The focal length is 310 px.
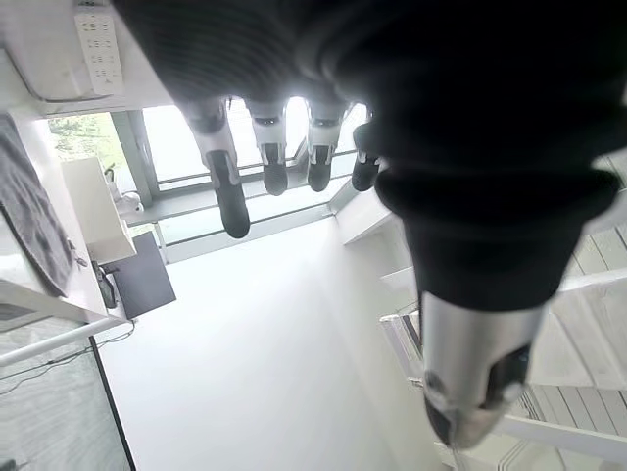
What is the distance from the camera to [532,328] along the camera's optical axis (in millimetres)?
61

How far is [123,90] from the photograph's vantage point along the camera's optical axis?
80.8 cm

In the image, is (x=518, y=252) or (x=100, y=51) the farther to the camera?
(x=100, y=51)

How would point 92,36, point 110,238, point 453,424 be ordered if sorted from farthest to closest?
1. point 110,238
2. point 92,36
3. point 453,424

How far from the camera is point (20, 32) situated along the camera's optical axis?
581 millimetres

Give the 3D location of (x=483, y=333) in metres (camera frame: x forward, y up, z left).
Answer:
(0.061, -0.017, -0.033)

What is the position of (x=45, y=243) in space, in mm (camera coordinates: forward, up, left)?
(457, 10, 411)

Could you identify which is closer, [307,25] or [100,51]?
[307,25]

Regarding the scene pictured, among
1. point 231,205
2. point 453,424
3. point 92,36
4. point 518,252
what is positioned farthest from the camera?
point 92,36

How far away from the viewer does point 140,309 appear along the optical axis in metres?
1.249

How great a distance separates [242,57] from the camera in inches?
2.64

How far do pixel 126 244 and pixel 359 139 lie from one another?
105.4cm

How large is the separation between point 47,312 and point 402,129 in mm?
630

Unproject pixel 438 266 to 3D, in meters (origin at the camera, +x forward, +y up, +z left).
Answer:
(0.061, -0.003, -0.024)

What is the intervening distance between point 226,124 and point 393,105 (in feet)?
0.269

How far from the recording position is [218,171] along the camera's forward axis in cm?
13.7

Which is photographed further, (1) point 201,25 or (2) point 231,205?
(2) point 231,205

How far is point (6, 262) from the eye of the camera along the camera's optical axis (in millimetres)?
339

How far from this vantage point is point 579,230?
0.170 feet

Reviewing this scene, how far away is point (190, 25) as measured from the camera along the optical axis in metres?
0.061

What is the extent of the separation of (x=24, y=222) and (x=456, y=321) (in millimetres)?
549

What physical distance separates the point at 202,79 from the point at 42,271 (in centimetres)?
49.3

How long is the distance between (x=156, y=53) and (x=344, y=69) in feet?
0.151
